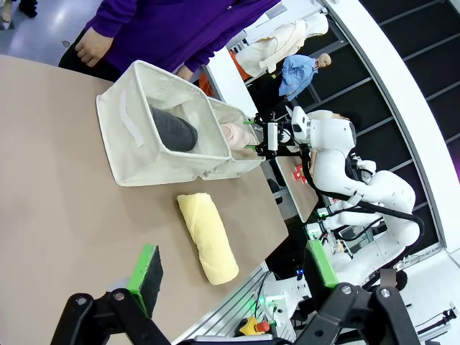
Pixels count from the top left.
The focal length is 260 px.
Edge to edge, the yellow towel at (198, 210) spans 7.3cm.
In the real world, the longest dimension of the yellow towel at (198, 210) is about 21.2cm.
